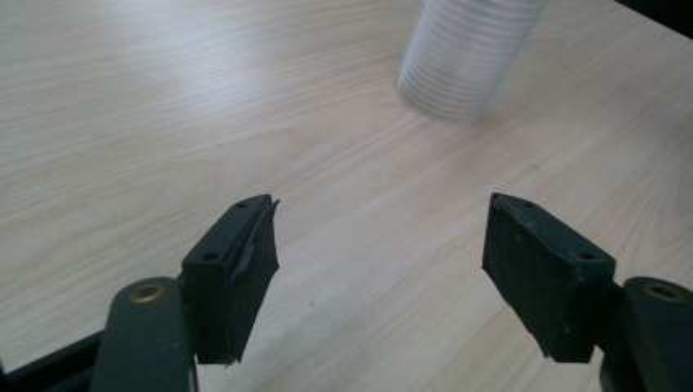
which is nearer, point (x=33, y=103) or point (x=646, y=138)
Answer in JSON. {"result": "point (x=33, y=103)"}
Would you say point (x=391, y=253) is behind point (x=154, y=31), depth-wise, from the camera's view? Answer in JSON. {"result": false}
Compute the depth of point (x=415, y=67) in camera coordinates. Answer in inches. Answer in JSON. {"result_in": 9.0}
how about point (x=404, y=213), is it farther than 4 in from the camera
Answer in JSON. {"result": true}
